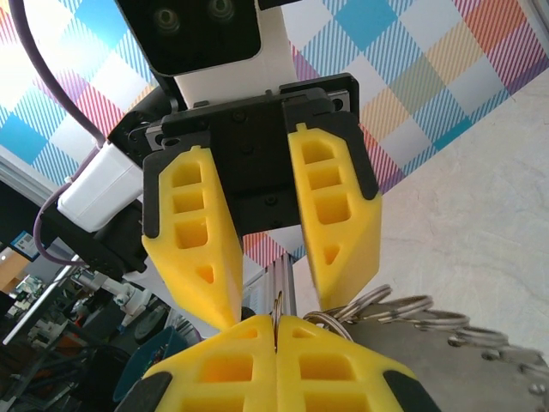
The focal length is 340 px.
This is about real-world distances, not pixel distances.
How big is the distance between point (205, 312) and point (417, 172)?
2.276 feet

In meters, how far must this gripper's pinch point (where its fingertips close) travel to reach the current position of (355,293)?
0.029

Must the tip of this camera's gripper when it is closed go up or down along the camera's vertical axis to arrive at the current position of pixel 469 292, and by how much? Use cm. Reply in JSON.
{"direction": "down", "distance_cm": 7.8}

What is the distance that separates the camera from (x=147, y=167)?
130mm

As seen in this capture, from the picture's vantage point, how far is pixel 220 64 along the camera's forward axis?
0.136 meters

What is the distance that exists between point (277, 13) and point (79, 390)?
3488 millimetres

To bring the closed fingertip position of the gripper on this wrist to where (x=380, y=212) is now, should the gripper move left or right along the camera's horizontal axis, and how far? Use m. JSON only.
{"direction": "right", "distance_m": 0.034}

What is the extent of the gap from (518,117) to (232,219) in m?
0.660

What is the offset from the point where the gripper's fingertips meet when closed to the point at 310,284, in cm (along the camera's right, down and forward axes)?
(8.3, 13.0, 62.7)

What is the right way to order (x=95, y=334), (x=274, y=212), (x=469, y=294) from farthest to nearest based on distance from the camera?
(x=95, y=334)
(x=469, y=294)
(x=274, y=212)

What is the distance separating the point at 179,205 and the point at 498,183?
56.8cm

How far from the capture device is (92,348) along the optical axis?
3.070m

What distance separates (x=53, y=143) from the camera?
75.3 cm

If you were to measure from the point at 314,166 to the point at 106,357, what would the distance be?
3.551 m

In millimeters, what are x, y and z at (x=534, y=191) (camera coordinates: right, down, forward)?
(374, -22, 472)

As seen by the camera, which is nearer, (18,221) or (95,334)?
(18,221)

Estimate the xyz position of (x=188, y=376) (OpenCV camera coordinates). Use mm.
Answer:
(-15, 32, 63)

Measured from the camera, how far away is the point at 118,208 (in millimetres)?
358

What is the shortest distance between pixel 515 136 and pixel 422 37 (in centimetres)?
25.7

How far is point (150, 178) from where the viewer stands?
12.6cm

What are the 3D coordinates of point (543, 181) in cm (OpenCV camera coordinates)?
(38.6, -3.6, 47.3)

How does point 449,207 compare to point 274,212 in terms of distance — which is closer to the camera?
point 274,212

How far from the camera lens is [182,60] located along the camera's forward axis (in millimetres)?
133

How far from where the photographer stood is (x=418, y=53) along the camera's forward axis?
66.3 cm

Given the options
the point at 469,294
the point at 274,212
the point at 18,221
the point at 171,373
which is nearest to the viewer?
the point at 171,373

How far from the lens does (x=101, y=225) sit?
15.54 inches

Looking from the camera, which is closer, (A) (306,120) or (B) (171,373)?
(B) (171,373)
